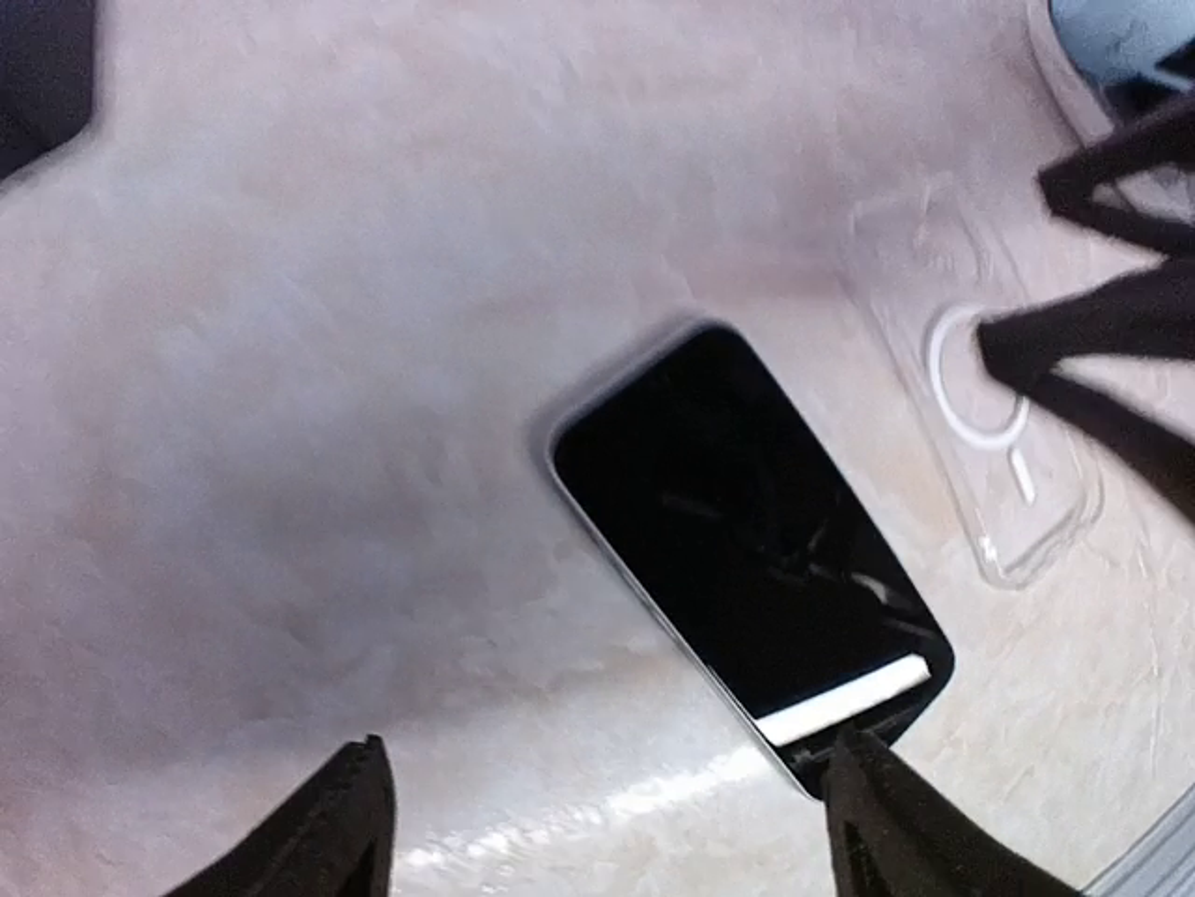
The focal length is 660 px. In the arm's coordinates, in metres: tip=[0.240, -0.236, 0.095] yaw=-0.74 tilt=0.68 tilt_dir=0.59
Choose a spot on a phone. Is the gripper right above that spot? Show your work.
Phone: at (691, 466)
Spot straight below the gripper: (548, 692)
Offset right in the image ≈ 0.043 m
Offset up in the image ≈ 0.065 m
Image right, in the arm's axes = (cos(yaw), sin(yaw)) = (cos(-0.74), sin(-0.74)) = (0.738, -0.674)
Image up, in the arm's axes = (-sin(yaw), cos(yaw)) = (0.674, 0.738)
Move = offset right × image right + offset up × image up = 0.043 × (0.738, -0.674) + 0.065 × (0.674, 0.738) = (0.076, 0.019) m
Target = tip + move = (0.240, -0.236) + (0.076, 0.019) = (0.316, -0.217) m
Length of the move = √(0.076² + 0.019²) = 0.078 m
Lined up (within 0.02 m)? 0.078 ≥ 0.02, so no
